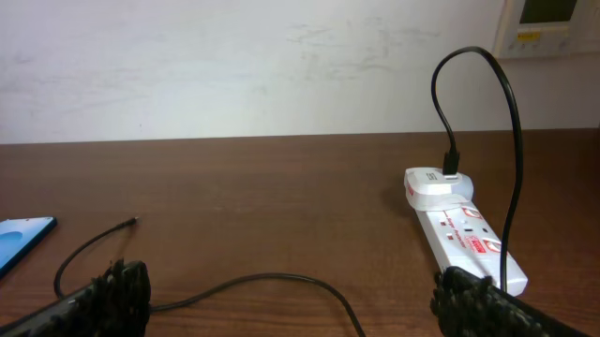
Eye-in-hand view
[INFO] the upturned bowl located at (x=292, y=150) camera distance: No upturned bowl visible.
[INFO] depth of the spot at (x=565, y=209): 38.5 centimeters.
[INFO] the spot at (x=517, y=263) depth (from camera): 28.7 centimeters.
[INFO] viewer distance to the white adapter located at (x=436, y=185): 34.3 centimeters.
